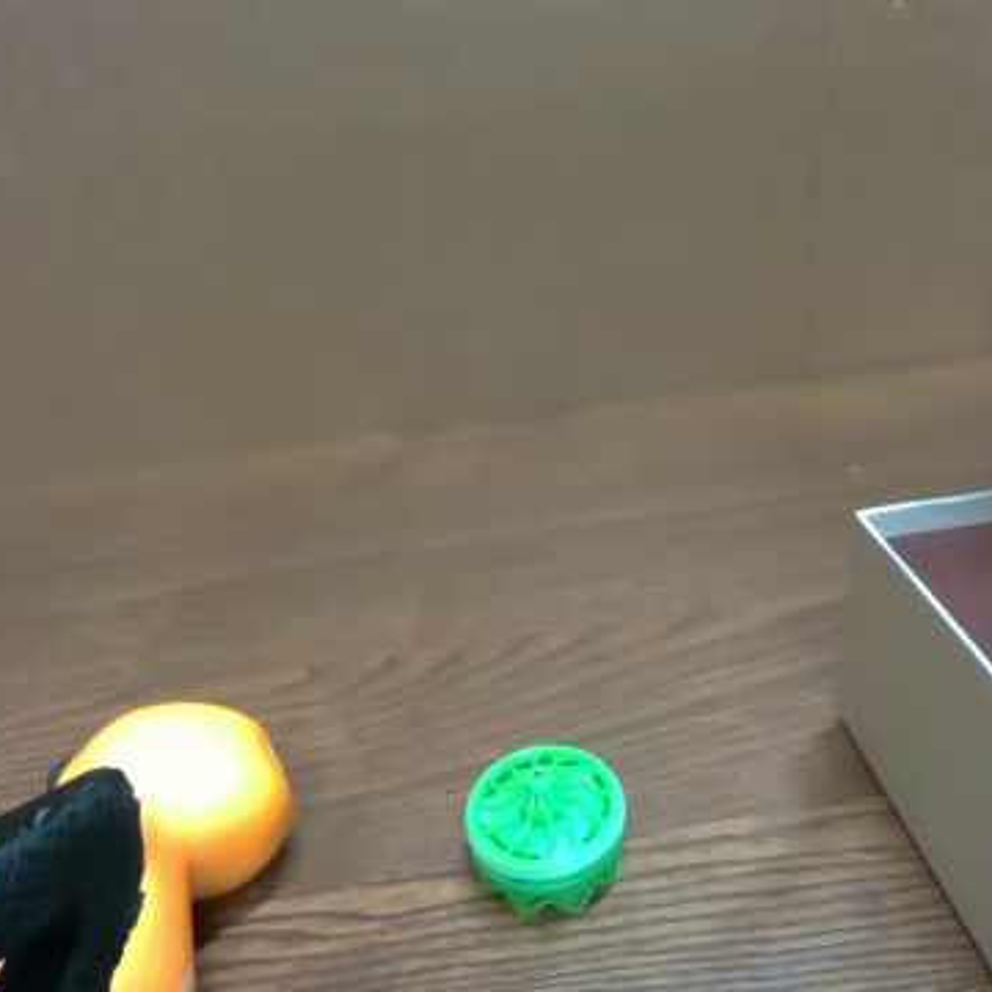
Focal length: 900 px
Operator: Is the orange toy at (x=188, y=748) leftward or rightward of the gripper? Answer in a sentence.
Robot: Measured against the claw, the orange toy at (x=188, y=748) lies left.
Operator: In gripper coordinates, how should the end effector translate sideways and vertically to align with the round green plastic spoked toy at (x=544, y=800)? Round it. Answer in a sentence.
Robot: The in-plane displacement from the gripper axis to the round green plastic spoked toy at (x=544, y=800) amounts to 1 cm left and 14 cm down.
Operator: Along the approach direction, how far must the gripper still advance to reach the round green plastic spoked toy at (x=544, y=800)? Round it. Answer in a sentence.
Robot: The approach-axis offset between the TCP and the round green plastic spoked toy at (x=544, y=800) is 14 cm.
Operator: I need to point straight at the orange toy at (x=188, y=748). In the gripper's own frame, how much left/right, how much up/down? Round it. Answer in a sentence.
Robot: To line the gripper up with the orange toy at (x=188, y=748) in its own frame, it should move 12 cm left and 12 cm down.
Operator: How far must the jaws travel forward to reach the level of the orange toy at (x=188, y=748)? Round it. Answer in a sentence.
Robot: The approach depth from the fingertips to the orange toy at (x=188, y=748) is about 14 cm.
